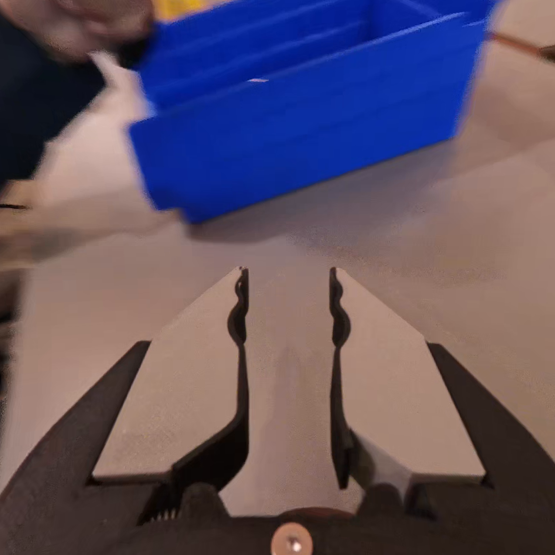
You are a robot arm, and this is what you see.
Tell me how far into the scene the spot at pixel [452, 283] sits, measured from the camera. 232mm.
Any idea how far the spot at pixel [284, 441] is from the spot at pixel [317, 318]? 83mm.
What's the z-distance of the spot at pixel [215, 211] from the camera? 328mm.
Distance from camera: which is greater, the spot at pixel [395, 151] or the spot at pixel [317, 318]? The spot at pixel [395, 151].
